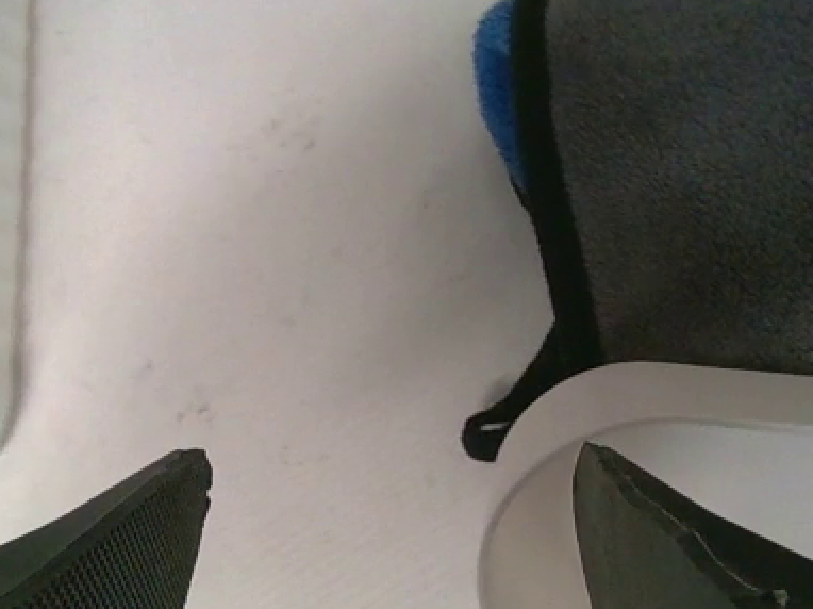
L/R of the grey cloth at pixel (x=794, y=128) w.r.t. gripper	right
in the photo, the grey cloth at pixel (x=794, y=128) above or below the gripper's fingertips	above
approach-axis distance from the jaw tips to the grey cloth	0.06 m
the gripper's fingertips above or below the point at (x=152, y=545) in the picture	above
